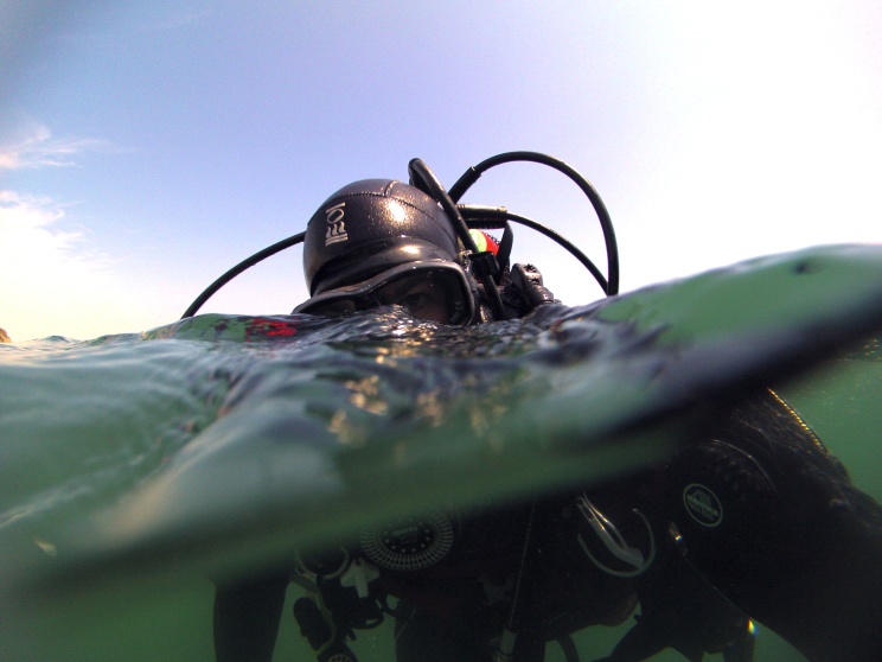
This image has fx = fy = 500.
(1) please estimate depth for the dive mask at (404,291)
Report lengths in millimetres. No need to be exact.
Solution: 468
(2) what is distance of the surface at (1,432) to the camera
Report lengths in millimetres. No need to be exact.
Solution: 327
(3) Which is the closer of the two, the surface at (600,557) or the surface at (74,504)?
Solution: surface at (74,504)
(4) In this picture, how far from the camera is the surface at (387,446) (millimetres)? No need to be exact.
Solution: 261
